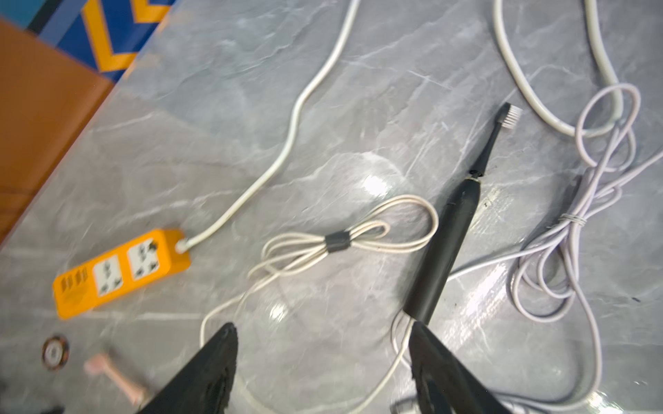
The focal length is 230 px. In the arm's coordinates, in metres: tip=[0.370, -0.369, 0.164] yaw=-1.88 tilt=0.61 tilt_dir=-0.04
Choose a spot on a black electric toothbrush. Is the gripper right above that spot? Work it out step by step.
Black electric toothbrush: at (457, 214)
Where the gripper would land: (351, 270)
Error right in the image ≈ 0.102 m
Error up in the image ≈ 0.055 m
Image right, in the arm's axes = (cos(yaw), sin(yaw)) = (cos(-1.88), sin(-1.88)) = (-0.304, -0.953)
Image up, in the arm's axes = (-sin(yaw), cos(yaw)) = (0.953, -0.304)
Move = error right × image right + error up × image up = 0.102 × (-0.304, -0.953) + 0.055 × (0.953, -0.304) = (0.021, -0.114) m
New position = tip + move = (0.370, -0.369) + (0.021, -0.114) = (0.391, -0.483) m
Length of the move = √(0.021² + (-0.114)²) = 0.116 m
Lined up (within 0.02 m)? 0.116 ≥ 0.02, so no
